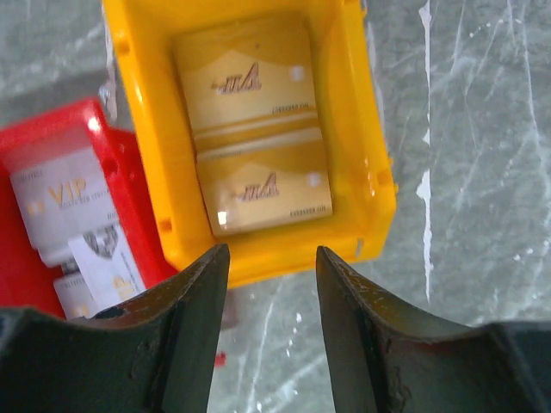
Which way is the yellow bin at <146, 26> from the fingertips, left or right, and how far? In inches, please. It's 2.8 in left.
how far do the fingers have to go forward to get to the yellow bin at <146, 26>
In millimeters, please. About 107 mm along the axis.
